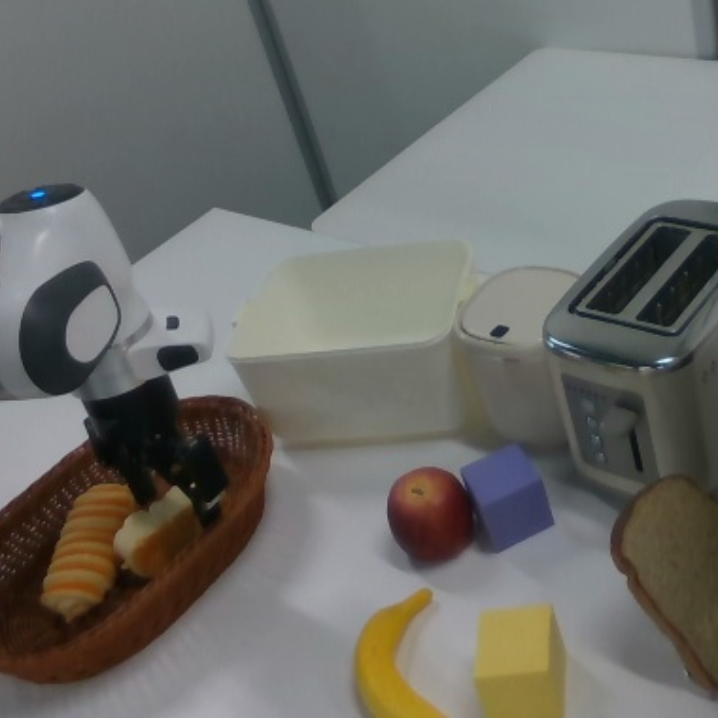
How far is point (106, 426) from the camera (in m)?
0.998
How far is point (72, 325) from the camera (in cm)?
85.9
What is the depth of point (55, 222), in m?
0.892
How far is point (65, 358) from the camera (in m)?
0.855
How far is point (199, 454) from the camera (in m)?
1.014
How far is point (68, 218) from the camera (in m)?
0.900
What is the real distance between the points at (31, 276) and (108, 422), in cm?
18.5
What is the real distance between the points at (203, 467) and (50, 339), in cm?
22.3
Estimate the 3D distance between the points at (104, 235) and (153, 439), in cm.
20.0
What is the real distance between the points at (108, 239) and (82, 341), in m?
0.105
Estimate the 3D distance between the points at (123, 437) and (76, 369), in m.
0.153
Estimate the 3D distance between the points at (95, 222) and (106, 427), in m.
0.193
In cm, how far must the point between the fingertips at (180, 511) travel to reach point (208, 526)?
5.0
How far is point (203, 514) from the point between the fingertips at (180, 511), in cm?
5.4
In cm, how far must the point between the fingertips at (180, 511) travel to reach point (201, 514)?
5.5
